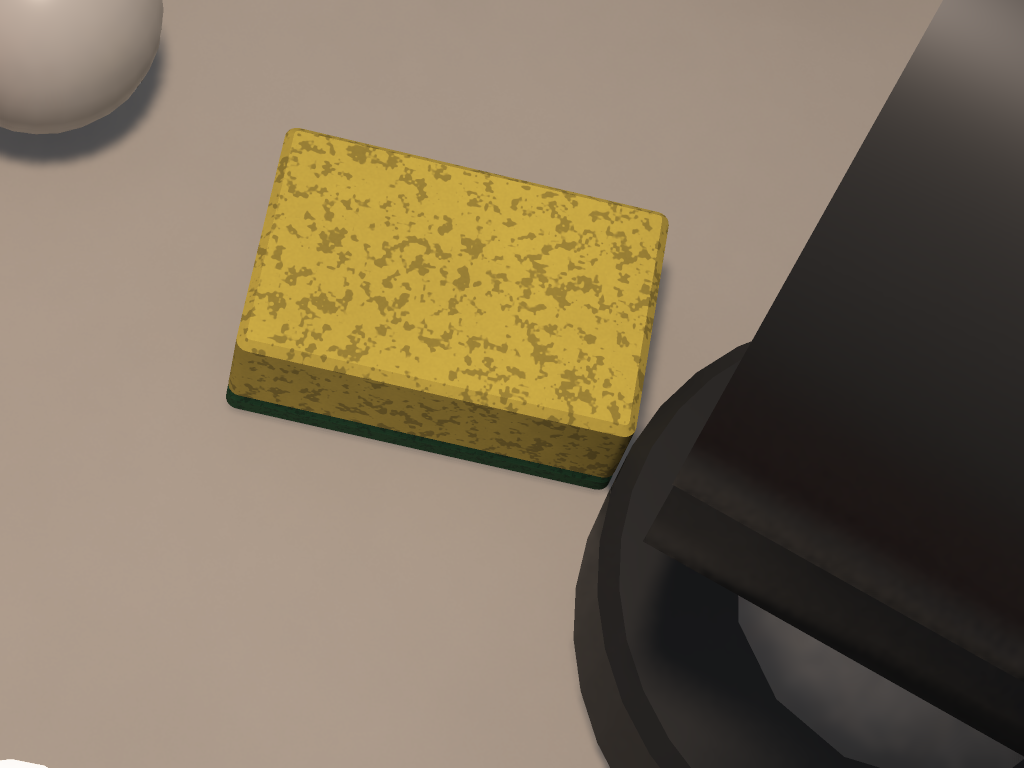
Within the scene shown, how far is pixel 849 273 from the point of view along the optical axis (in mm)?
306

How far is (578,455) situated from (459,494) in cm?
3.0

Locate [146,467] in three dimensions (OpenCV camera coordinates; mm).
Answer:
(-83, 19, 620)

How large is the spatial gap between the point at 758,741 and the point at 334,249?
0.475 feet

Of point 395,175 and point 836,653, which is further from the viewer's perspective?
point 395,175

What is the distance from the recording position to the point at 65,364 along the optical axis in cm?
62.8

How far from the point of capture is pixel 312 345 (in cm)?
60.4

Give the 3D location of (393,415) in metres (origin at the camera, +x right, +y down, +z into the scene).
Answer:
(-0.027, 0.007, 0.619)

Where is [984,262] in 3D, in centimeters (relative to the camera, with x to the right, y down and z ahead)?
(5.2, -1.3, 30.2)

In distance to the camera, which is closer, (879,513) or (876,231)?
(876,231)

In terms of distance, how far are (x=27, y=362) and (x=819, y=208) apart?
0.652ft

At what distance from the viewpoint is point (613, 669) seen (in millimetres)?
584

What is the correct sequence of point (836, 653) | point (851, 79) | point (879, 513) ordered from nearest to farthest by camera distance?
point (879, 513) → point (836, 653) → point (851, 79)

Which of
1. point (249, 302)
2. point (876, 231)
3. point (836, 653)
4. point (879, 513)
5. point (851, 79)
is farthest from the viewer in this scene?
point (851, 79)

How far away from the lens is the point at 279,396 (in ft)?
2.034

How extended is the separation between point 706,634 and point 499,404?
0.069 m

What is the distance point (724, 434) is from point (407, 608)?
29.7 cm

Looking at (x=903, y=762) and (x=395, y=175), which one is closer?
(x=903, y=762)

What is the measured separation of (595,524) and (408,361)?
0.056 m

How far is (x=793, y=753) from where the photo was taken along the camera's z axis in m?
0.579

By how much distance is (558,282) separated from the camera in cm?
62.2

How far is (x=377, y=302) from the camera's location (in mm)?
612

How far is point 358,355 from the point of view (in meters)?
0.605
